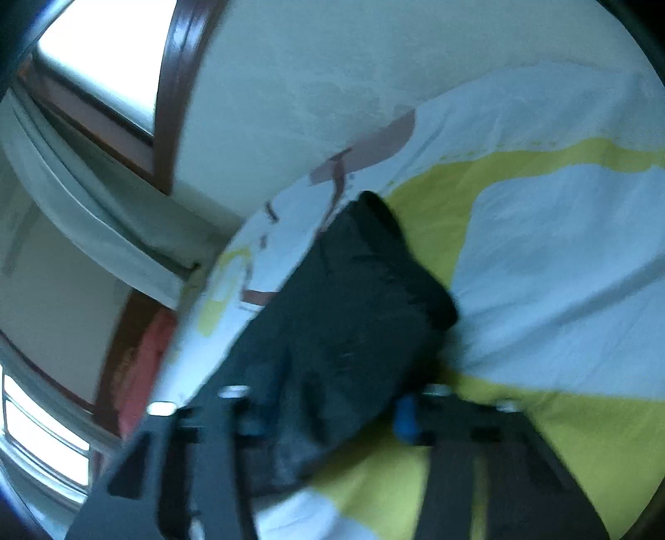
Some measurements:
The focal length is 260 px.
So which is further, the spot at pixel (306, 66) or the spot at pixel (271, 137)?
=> The spot at pixel (271, 137).
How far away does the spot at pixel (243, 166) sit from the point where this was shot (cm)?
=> 40.3cm.
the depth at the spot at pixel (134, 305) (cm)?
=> 127.4cm.
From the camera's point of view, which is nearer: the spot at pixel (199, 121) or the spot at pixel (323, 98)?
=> The spot at pixel (323, 98).
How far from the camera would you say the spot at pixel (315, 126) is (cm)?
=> 27.9cm.
